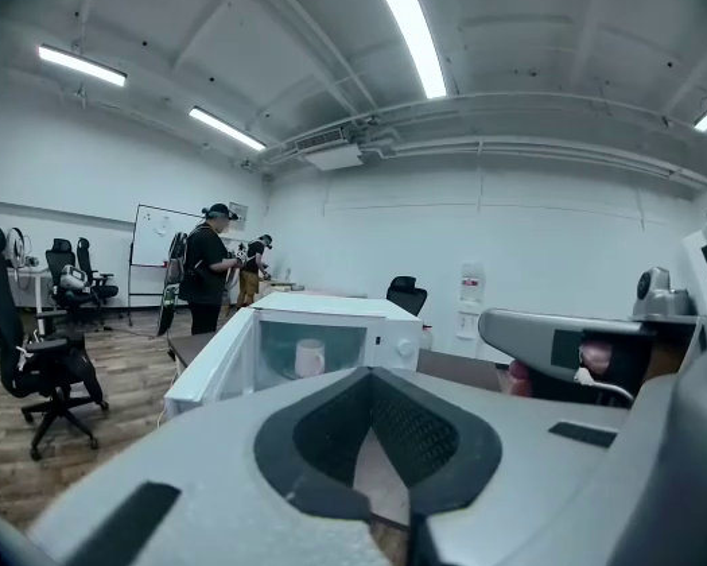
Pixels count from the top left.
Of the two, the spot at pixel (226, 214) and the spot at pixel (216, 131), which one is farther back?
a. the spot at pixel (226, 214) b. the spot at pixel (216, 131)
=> b.
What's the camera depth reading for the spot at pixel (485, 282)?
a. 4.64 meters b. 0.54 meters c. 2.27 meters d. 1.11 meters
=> c.
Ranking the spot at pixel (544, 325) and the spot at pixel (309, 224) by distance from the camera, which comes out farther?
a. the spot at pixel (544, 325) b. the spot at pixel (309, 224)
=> b.
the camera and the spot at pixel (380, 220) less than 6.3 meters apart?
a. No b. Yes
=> b.
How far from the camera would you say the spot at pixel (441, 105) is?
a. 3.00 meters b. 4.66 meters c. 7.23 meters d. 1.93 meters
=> d.
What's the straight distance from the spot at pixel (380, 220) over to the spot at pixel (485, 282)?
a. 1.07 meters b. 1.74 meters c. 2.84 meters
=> b.
